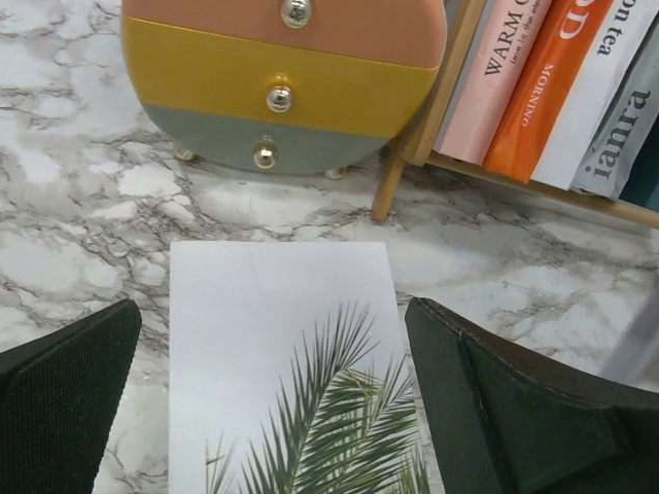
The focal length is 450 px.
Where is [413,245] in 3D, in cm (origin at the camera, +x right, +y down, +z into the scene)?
(8.6, -0.1, 47.4)

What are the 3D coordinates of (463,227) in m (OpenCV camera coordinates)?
(0.145, -0.021, 0.500)

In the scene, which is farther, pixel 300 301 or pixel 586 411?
pixel 300 301

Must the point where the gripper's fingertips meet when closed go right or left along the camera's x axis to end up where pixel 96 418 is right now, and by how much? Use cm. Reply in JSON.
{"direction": "left", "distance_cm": 4.2}

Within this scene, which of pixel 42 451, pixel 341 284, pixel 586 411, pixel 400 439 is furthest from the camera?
pixel 341 284

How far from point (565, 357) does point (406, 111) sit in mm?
301

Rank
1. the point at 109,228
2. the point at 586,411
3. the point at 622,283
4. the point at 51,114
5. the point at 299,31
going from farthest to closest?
the point at 622,283 → the point at 51,114 → the point at 109,228 → the point at 299,31 → the point at 586,411

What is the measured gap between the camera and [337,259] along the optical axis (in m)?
0.357

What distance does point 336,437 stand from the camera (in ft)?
0.995

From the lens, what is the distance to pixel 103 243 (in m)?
0.391

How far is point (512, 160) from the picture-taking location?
1.124ft

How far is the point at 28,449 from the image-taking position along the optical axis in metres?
0.081

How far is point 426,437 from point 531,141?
229 mm

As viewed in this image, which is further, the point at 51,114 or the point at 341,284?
the point at 51,114

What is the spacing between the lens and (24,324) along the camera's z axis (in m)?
0.348

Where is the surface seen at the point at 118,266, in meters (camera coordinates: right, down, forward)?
(-0.190, 0.017, 0.387)

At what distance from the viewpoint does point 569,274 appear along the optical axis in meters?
0.512

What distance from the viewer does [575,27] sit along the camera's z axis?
31.3cm

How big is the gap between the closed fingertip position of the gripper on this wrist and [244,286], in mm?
187

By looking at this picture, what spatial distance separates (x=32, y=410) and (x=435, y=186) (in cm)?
47.5

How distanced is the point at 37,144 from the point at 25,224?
0.087m

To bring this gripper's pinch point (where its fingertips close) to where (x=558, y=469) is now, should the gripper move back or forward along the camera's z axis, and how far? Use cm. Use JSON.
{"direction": "back", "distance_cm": 7.7}

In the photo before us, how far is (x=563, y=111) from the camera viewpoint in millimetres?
347

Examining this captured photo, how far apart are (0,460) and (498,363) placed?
0.095 metres

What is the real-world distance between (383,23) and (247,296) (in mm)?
208

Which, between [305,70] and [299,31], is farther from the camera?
[305,70]

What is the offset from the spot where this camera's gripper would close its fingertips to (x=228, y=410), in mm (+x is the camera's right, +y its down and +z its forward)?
(-49, 89, 146)
